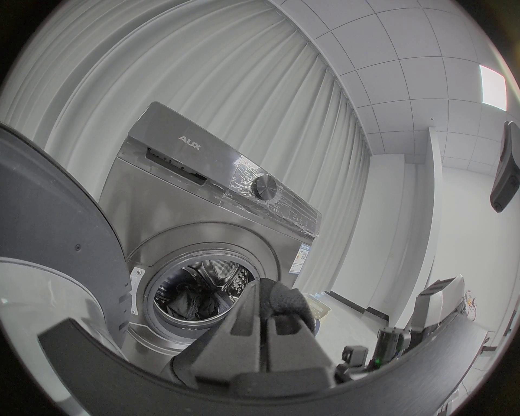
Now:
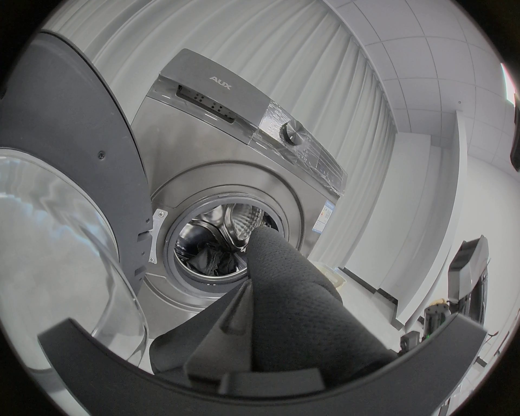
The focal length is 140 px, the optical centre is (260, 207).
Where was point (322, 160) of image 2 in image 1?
[295, 207]
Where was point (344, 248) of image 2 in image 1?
[328, 272]
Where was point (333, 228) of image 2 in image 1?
[315, 255]
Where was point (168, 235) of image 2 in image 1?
[147, 291]
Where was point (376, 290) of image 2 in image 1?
[365, 309]
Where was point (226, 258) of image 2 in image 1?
[206, 300]
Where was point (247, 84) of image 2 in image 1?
[218, 142]
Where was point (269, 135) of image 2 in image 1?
[240, 193]
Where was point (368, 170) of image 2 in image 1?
[345, 195]
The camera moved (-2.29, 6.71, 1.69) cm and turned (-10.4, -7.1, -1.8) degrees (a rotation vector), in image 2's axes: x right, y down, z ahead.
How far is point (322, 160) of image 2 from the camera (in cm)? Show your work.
Same point in image 1: (295, 207)
Lens distortion: too large to triangulate
Estimated depth ≈ 36.6 cm
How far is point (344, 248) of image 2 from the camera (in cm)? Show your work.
Same point in image 1: (328, 272)
Lens distortion: too large to triangulate
Estimated depth ≈ 190.5 cm
